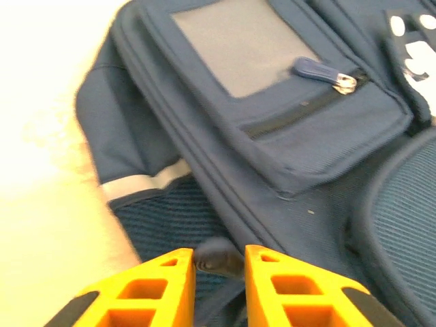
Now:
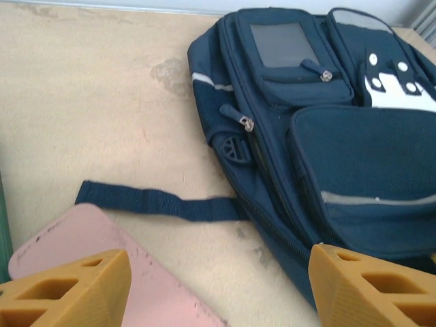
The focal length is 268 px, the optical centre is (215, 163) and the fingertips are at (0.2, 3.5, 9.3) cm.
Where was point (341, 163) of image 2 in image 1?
out of view
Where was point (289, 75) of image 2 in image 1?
[285, 102]
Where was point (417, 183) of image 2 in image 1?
out of view
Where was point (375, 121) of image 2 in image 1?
out of view
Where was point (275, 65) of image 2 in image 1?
[250, 87]
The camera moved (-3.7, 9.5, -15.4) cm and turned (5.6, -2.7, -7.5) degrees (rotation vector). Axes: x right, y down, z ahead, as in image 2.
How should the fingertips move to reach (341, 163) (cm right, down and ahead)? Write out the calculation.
In image 1: out of view, so can't triangulate
Depth by eye ≈ 24.2 cm
Right of the camera = (x - centre x) · depth / focal length = (341 - 215) · 24.2 / 268 = 11.4 cm
Down from the camera = (y - centre y) · depth / focal length = (163 - 163) · 24.2 / 268 = 0.0 cm
Offset = (right, down, depth) - fingertips = (11.4, 0.0, 24.2) - (0.2, 3.5, 9.3) = (11.2, -3.5, 14.9) cm
Would closing now pinch that exact spot? no
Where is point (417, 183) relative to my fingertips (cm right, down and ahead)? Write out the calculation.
In image 1: out of view, so can't triangulate
Depth by eye ≈ 24.8 cm
Right of the camera ≈ 19.0 cm
Down from the camera ≈ 1.9 cm
Offset = (right, down, depth) - fingertips = (19.0, 1.9, 24.8) - (0.2, 3.5, 9.3) = (18.8, -1.6, 15.5) cm
Would closing now pinch that exact spot? no
